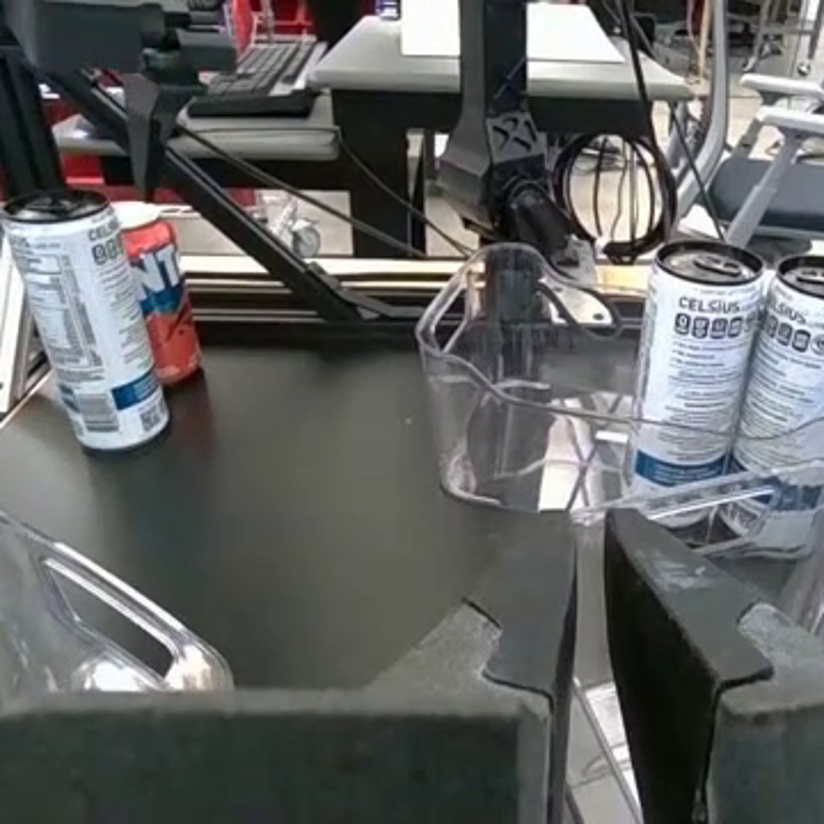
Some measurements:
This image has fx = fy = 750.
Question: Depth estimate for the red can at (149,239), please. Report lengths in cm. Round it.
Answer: 50 cm

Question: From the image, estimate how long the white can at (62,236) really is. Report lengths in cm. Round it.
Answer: 16 cm

